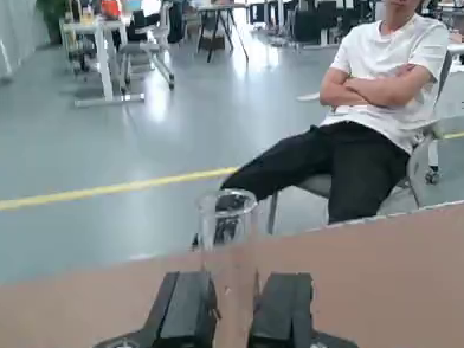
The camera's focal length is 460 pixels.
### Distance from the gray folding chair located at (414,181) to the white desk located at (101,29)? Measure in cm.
331.6 cm

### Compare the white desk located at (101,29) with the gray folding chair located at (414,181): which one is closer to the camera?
the gray folding chair

